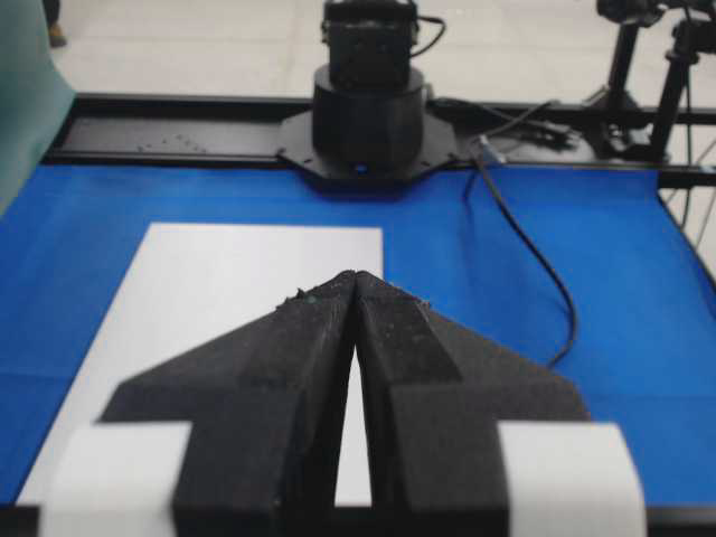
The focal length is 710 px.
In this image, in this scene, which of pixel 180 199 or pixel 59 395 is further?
pixel 180 199

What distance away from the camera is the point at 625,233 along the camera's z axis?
0.615 metres

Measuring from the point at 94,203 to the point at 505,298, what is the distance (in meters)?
0.373

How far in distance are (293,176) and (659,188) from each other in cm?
35.6

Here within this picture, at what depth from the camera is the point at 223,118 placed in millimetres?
781

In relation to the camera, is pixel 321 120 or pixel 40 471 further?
pixel 321 120

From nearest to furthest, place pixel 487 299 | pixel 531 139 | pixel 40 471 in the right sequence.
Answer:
pixel 40 471 < pixel 487 299 < pixel 531 139

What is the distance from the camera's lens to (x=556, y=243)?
1.964 feet

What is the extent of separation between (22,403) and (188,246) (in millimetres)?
195

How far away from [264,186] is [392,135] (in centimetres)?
13.0

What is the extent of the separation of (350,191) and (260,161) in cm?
9.8

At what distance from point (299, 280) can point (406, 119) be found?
0.197 metres

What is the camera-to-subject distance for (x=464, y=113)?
766 mm

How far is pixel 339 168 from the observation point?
661mm

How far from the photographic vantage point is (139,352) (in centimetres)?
46.9

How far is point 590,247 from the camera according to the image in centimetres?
59.3

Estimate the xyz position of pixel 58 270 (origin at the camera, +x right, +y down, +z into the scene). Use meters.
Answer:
(-0.222, 0.005, 0.552)

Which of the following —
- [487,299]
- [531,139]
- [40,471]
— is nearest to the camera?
[40,471]

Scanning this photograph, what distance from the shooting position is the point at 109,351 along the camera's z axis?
1.540 ft

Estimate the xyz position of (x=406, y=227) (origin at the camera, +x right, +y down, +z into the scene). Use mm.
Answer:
(53, -31, 616)

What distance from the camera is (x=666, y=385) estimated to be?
1.482ft

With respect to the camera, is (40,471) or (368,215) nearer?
(40,471)

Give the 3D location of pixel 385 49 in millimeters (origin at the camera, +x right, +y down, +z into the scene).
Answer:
(34, -178, 592)
